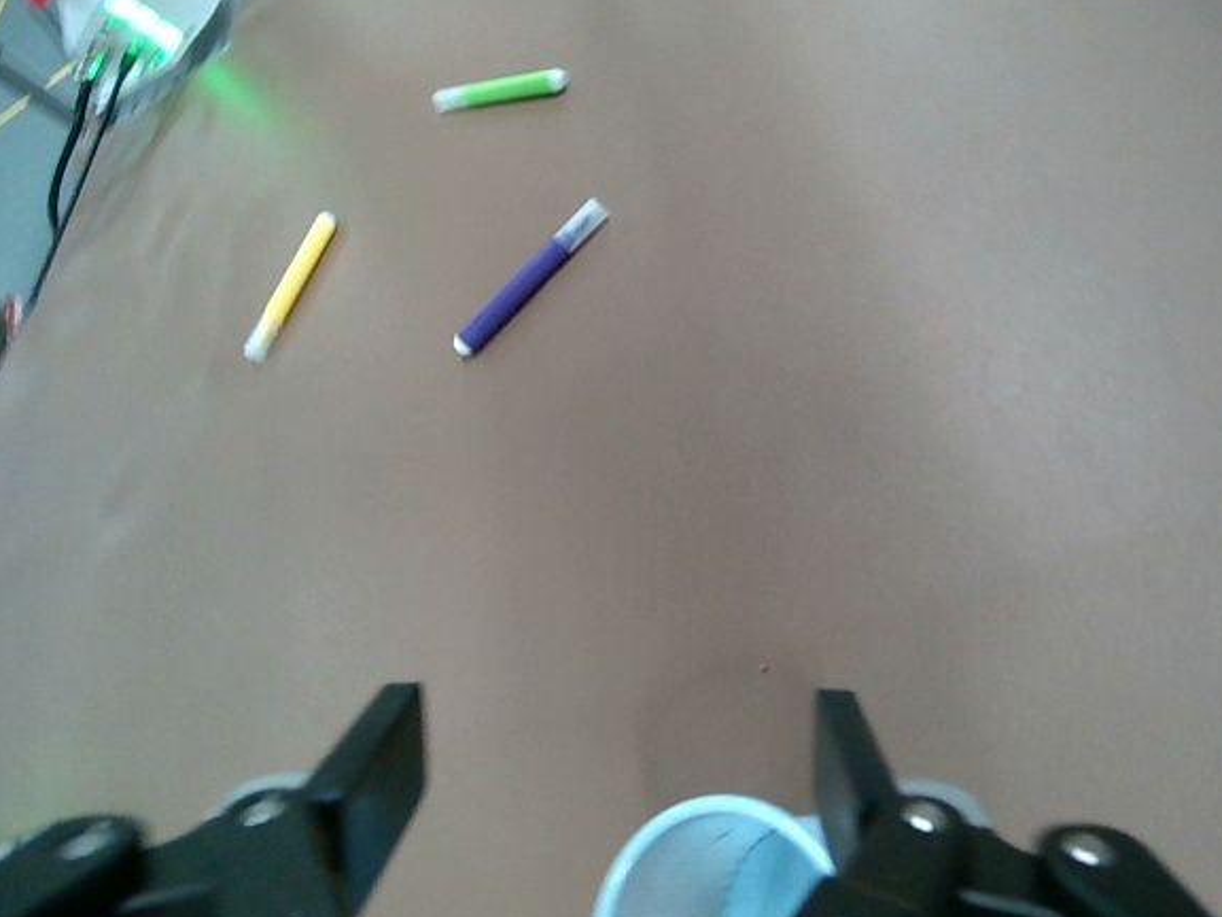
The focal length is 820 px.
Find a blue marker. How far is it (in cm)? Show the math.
Location: (592, 215)
Endpoints: (458, 353), (601, 204)
Apparent span = sqrt((601 - 458)**2 + (353 - 204)**2) = 207 px
Real span ~ 13.4 cm
Depth = focal length * real span / apparent span = 820 * 13.4 / 207 = 53.1 cm
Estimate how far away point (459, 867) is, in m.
0.397
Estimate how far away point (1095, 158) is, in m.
0.392
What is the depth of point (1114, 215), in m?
0.377
